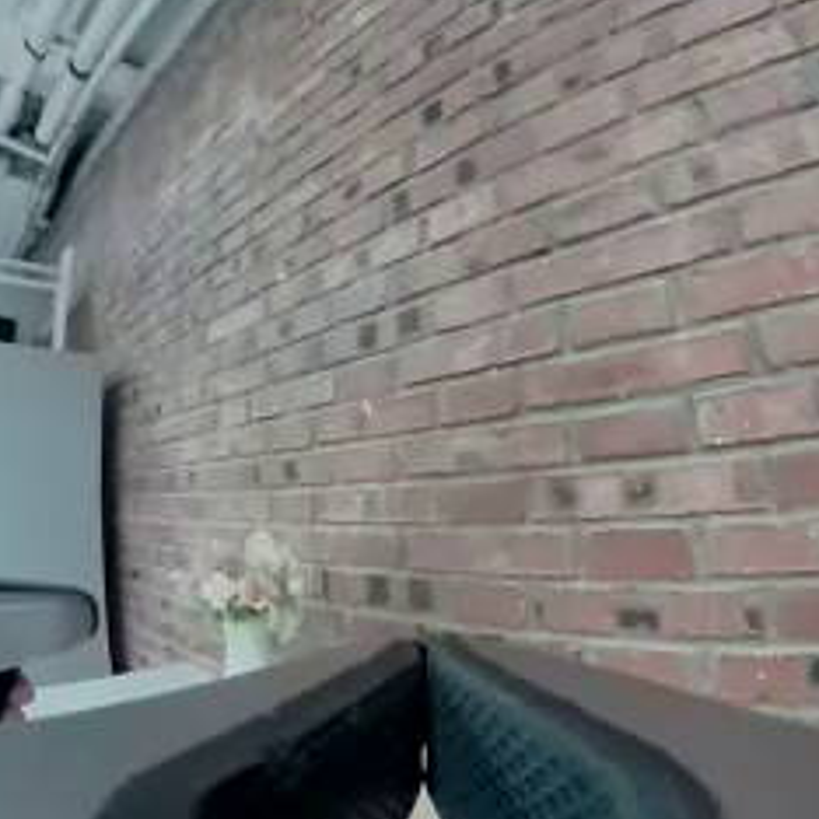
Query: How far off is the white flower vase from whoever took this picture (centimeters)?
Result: That's 67.6 centimeters.
